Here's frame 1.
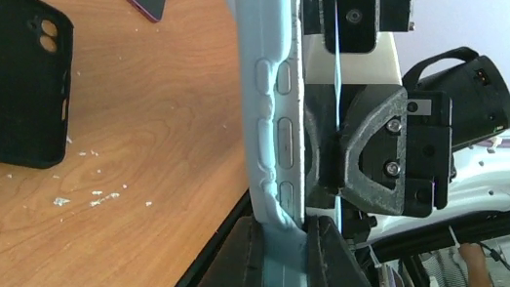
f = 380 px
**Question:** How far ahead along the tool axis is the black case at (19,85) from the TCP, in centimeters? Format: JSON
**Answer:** {"answer_cm": 19.7}

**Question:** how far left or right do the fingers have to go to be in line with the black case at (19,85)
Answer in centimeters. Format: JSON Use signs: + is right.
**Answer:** {"right_cm": -20.4}

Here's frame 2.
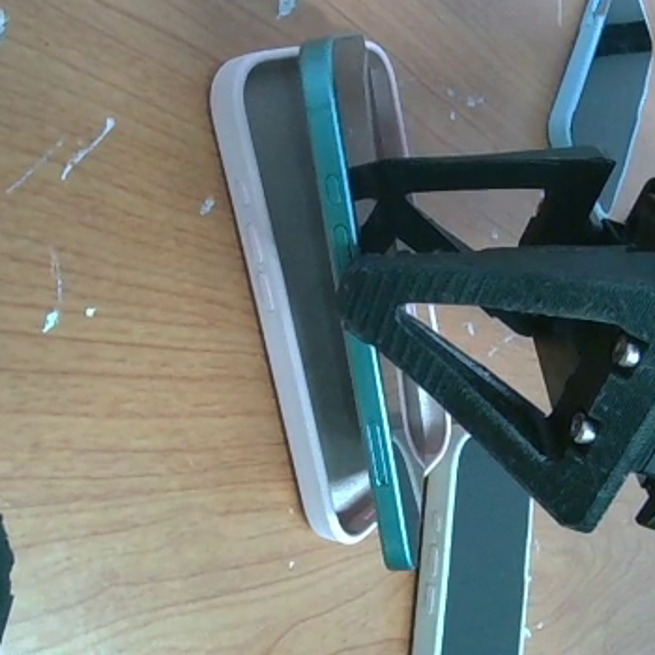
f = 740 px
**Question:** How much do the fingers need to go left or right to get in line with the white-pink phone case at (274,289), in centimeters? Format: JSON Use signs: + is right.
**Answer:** {"right_cm": -1.9}

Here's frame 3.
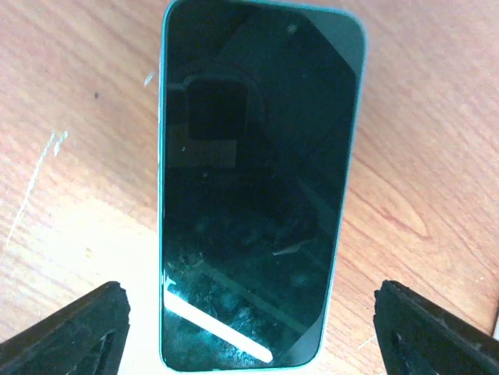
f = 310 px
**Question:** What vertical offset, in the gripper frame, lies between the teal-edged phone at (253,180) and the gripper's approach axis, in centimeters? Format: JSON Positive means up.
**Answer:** {"up_cm": 2.4}

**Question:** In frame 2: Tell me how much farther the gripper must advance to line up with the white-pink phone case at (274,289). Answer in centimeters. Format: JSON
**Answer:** {"answer_cm": 11.2}

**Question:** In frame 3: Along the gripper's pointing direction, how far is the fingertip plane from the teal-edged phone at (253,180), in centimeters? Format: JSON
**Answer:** {"answer_cm": 4.0}

